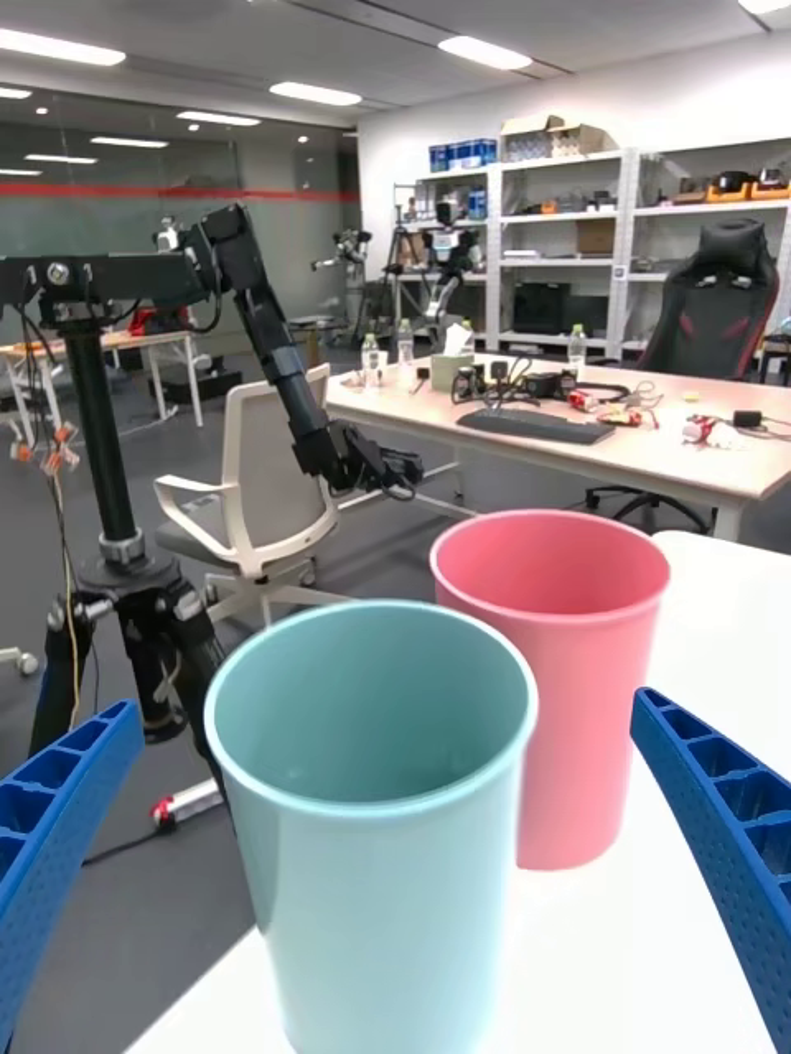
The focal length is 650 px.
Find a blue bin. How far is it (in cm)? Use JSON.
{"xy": [376, 809], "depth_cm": 25.6}
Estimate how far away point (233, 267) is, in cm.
59.8
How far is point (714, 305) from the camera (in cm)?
280.5
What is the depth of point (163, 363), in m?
5.753
